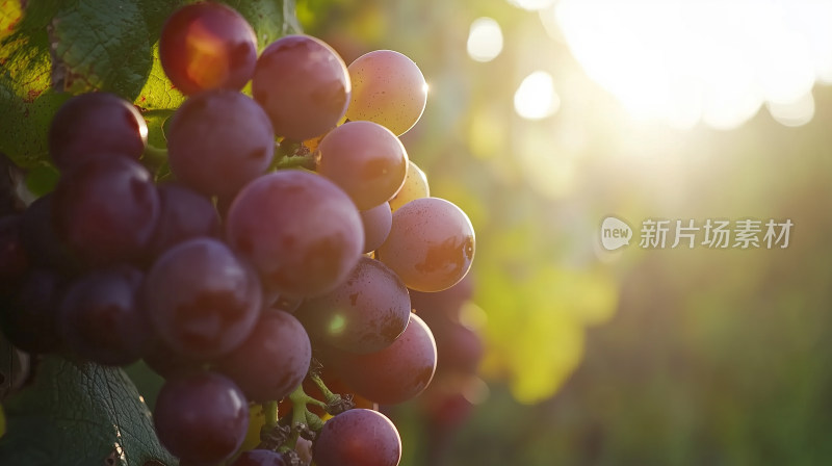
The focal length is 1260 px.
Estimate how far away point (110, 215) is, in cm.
20.0
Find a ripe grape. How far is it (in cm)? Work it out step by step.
Location: (296, 231)
Opposite edges: (236, 198), (355, 264)
Size in the image = √((355 - 236)² + (264 - 198)²) = 136 px
Physical size ≈ 2.2 cm
Distance = focal length × physical size / size in the image = 1260 × 2.2 / 136 = 20.4 cm
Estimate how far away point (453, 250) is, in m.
0.239
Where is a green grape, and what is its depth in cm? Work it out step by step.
Location: (387, 91)
Opposite edges: (358, 57), (415, 123)
Size in the image = √((415 - 358)² + (123 - 57)²) = 87 px
Physical size ≈ 1.7 cm
Distance = focal length × physical size / size in the image = 1260 × 1.7 / 87 = 24.6 cm
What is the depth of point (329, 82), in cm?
21.7
